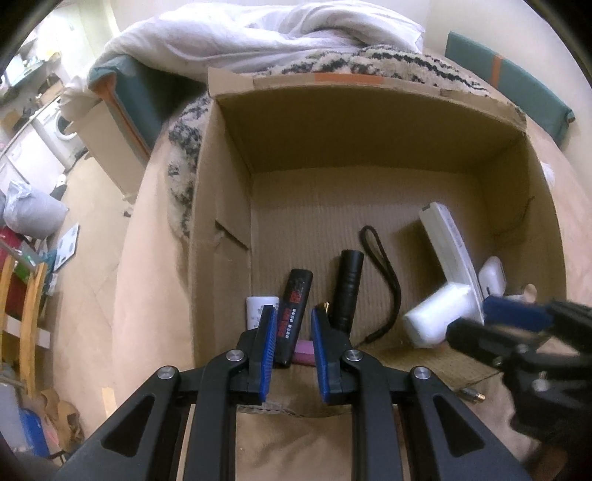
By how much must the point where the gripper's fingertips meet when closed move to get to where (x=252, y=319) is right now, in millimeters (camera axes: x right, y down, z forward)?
(-31, 17, 35)

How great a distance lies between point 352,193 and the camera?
0.677 feet

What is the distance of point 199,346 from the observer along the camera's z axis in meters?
0.093

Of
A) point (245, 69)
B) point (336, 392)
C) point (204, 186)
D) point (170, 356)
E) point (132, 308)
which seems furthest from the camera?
point (245, 69)

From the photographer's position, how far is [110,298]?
0.709 metres

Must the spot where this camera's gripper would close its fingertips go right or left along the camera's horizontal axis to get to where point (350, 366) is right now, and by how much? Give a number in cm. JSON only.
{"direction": "right", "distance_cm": 2.1}

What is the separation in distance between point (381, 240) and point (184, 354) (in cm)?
20.8

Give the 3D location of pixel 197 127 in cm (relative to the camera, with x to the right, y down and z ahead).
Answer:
(-10.9, -14.1, 21.5)

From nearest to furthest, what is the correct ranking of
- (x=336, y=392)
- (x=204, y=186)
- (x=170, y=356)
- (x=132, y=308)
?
(x=336, y=392)
(x=204, y=186)
(x=170, y=356)
(x=132, y=308)

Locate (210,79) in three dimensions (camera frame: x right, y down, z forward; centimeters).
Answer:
(-5.7, -11.8, 11.7)

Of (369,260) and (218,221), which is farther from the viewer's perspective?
(369,260)

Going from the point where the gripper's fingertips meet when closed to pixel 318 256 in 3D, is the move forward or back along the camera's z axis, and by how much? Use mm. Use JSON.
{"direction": "forward", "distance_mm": 66}

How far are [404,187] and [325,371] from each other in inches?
7.72

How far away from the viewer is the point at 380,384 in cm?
6.2

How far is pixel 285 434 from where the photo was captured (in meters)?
0.141

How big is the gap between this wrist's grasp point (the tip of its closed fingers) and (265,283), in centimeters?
6.8

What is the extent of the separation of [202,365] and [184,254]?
0.517ft

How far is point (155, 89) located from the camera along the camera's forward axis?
32.2 centimetres

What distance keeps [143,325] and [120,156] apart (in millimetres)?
668

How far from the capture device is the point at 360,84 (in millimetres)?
114

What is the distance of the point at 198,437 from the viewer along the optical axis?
0.133 feet

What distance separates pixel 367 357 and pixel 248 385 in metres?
0.045

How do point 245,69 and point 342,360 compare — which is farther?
point 245,69

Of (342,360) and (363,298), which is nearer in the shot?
(342,360)

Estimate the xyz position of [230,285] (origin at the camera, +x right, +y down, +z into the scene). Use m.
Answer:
(-0.041, 0.022, 0.144)

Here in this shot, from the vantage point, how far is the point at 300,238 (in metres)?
0.201

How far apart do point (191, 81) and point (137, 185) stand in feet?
1.555
